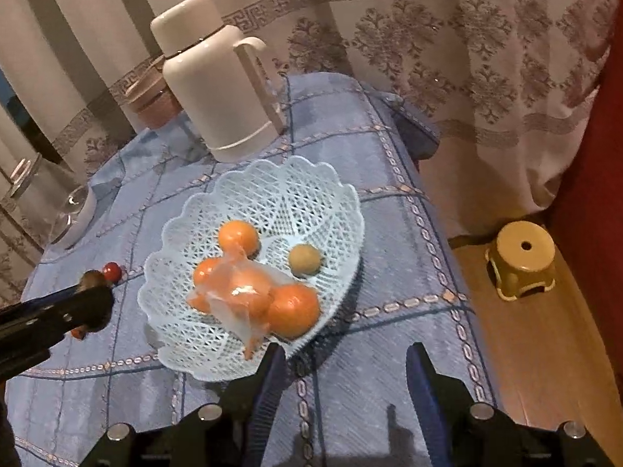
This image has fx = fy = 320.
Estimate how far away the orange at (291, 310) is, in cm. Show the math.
Actual span ≈ 3.8 cm
Edge pixels: (267, 315), (319, 305)
Span in the image = sqrt((319 - 267)^2 + (315 - 305)^2) = 53 px
Distance from the camera = focal length * actual span / span in the image = 320 * 3.8 / 53 = 22.9 cm
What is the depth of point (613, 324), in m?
0.687
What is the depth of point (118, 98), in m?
0.436
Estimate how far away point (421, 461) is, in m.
0.181
